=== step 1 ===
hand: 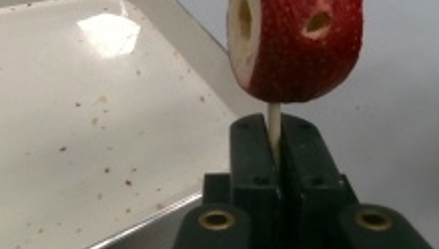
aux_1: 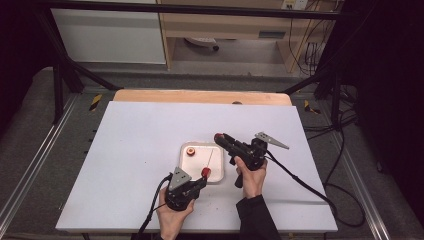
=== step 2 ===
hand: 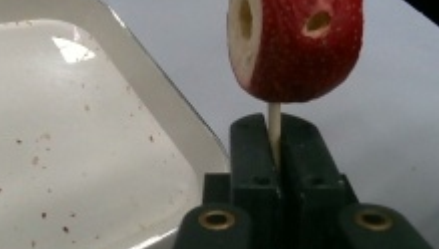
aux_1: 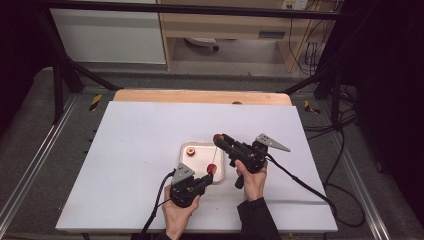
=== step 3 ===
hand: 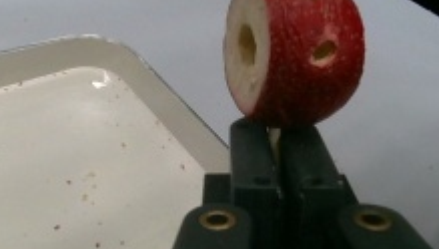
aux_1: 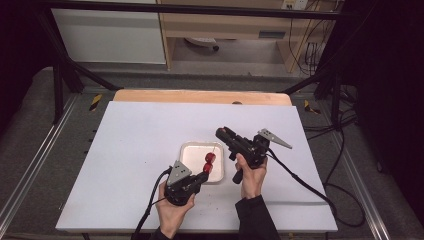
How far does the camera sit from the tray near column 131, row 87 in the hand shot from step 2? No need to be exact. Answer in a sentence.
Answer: The camera sees the tray near column 131, row 87 in the hand shot from step 2 at a depth of 215 mm.
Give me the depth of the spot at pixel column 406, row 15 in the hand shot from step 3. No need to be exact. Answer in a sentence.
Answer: Looking through the camera, the spot at pixel column 406, row 15 in the hand shot from step 3 is about 420 mm away.
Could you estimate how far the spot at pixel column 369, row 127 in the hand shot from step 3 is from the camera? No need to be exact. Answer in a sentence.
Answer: Along the camera's viewing axis, the spot at pixel column 369, row 127 in the hand shot from step 3 is 279 mm out.
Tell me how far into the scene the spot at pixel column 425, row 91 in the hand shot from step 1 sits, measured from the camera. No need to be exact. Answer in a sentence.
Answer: From where the picture was taken, the spot at pixel column 425, row 91 in the hand shot from step 1 is about 254 mm away.
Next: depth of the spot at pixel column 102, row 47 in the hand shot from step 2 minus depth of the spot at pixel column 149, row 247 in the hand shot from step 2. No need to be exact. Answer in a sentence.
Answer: Depth-wise, the spot at pixel column 102, row 47 in the hand shot from step 2 exceeds the spot at pixel column 149, row 247 in the hand shot from step 2 by 80 mm.
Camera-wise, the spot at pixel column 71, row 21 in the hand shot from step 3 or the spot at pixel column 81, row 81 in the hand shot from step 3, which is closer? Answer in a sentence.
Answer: In the comparison between the spot at pixel column 71, row 21 in the hand shot from step 3 and the spot at pixel column 81, row 81 in the hand shot from step 3, the closer to the camera is the spot at pixel column 81, row 81 in the hand shot from step 3.
